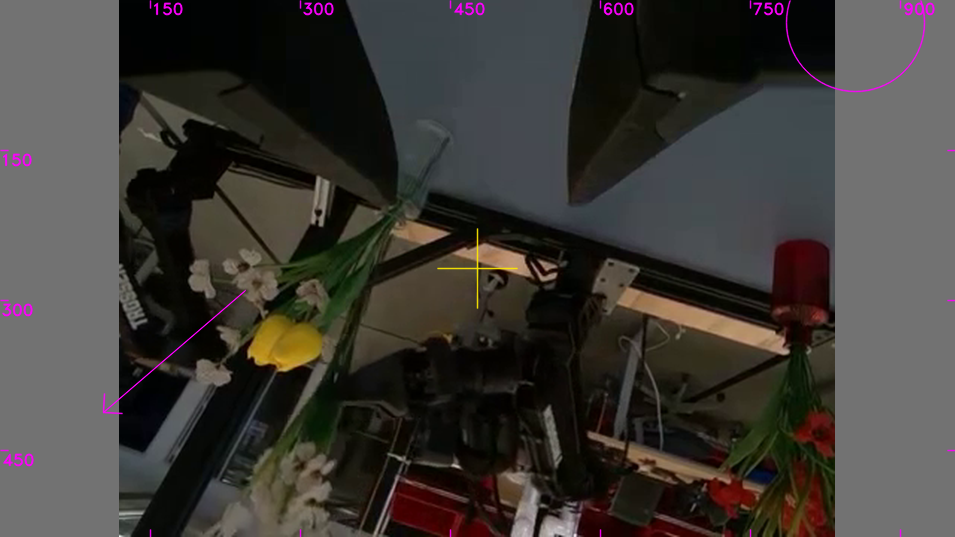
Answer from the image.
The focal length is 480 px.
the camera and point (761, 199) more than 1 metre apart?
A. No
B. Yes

A

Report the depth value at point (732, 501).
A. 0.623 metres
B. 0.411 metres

B

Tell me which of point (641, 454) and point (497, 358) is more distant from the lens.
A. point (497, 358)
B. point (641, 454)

B

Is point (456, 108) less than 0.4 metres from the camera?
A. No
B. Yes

A

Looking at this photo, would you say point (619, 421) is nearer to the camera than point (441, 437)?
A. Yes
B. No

B

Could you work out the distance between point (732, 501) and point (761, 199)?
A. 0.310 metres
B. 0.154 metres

A

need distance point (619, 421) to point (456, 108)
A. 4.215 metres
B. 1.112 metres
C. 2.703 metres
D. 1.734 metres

C

